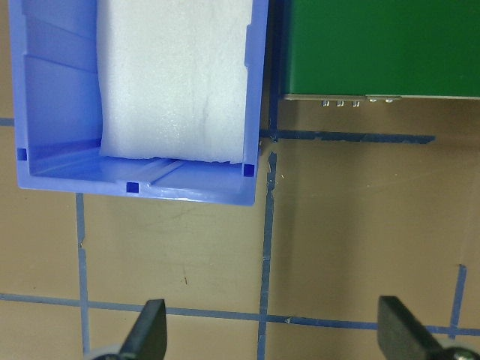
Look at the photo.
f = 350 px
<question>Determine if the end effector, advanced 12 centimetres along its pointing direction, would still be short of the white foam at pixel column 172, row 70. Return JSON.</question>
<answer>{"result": true}</answer>
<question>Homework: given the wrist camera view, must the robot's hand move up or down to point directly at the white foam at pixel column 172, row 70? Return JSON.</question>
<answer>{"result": "up"}</answer>
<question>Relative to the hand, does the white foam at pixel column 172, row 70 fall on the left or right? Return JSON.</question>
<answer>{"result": "left"}</answer>
